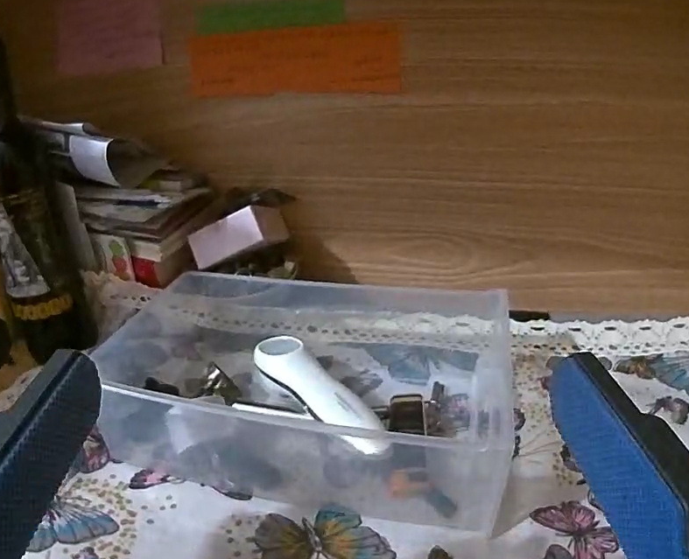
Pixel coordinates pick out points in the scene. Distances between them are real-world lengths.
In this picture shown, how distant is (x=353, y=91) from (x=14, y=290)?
0.35 metres

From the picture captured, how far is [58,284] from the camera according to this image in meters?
0.42

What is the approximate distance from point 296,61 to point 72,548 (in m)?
0.43

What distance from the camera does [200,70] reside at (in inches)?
19.15

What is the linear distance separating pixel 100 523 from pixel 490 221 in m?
0.40

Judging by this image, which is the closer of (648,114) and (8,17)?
(648,114)

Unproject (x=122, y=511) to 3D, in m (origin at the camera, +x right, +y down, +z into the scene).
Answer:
(-0.134, 0.148, 0.293)

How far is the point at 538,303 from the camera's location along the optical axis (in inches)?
19.86

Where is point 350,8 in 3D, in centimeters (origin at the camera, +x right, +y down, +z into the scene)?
(0.7, -23.5, 42.7)

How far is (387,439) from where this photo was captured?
257 mm

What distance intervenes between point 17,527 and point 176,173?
19.20 inches

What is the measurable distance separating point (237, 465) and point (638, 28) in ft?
1.47

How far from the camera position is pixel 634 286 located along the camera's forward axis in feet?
1.55

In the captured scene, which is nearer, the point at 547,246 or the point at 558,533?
the point at 558,533

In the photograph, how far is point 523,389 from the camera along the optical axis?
384mm

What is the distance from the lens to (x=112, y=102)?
0.53 meters

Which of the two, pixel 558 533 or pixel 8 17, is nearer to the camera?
pixel 558 533

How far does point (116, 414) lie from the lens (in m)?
0.31

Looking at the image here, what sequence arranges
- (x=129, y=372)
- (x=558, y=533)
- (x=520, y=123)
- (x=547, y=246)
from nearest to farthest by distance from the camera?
(x=558, y=533)
(x=129, y=372)
(x=520, y=123)
(x=547, y=246)

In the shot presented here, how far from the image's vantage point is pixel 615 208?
447 millimetres

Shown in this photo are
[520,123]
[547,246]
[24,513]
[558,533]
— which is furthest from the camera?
[547,246]

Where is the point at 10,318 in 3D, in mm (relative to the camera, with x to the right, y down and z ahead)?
(-337, 50, 474)

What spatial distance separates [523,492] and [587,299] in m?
0.26
